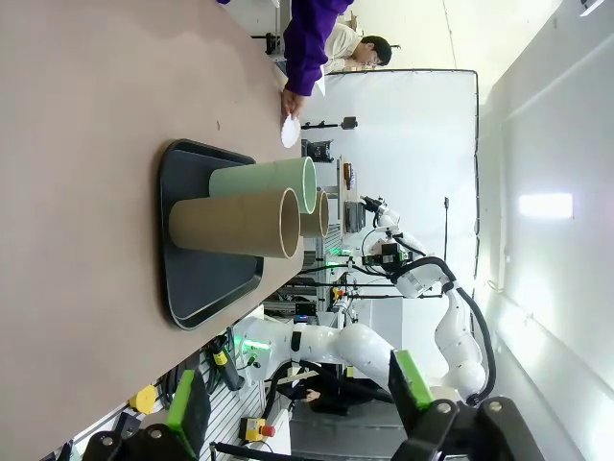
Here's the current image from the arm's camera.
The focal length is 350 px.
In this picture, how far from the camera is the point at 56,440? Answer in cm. It's roughly 22.4cm from the lens.
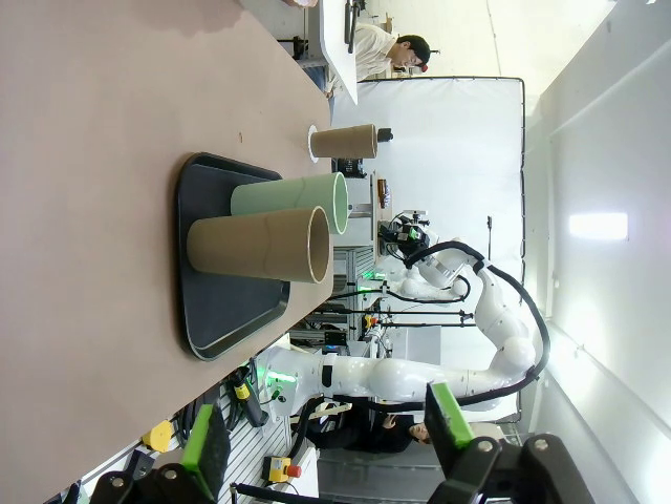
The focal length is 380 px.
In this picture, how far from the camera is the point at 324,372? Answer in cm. It's roughly 93.0cm from the lens.
